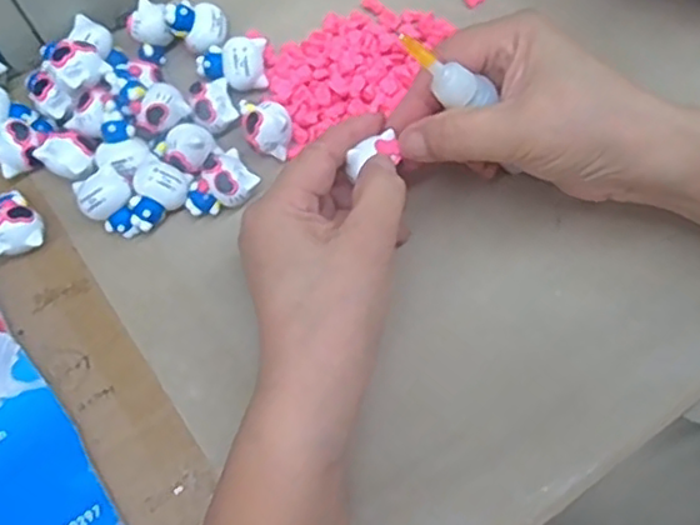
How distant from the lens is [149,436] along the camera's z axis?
33.1 centimetres

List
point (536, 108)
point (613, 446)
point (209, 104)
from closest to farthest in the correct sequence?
point (536, 108), point (613, 446), point (209, 104)

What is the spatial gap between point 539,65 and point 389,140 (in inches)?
2.76

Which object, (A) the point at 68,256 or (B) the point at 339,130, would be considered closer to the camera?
(B) the point at 339,130

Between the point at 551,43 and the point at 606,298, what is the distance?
0.122m

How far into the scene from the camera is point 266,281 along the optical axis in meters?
0.289

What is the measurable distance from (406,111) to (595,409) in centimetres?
15.8

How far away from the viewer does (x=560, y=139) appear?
0.296 m

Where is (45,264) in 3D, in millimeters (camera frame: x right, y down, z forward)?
(-146, 1, 357)

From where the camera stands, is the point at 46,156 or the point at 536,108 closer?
the point at 536,108

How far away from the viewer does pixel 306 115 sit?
37.3cm

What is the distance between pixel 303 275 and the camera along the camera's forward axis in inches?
11.13

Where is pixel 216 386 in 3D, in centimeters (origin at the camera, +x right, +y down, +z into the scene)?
(-6.1, 5.7, 33.7)

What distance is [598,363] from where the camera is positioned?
341 mm

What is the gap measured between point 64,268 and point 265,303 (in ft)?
0.406

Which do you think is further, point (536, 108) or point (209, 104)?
point (209, 104)

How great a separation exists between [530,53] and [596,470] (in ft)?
0.599

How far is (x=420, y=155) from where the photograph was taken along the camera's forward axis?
322 millimetres

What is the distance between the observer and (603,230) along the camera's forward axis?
0.357 meters

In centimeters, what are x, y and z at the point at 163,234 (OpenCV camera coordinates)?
(-8.9, -1.3, 35.5)

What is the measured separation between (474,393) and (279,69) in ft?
0.626

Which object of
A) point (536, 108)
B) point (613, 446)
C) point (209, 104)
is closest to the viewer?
point (536, 108)

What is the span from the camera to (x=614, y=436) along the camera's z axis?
0.330 metres
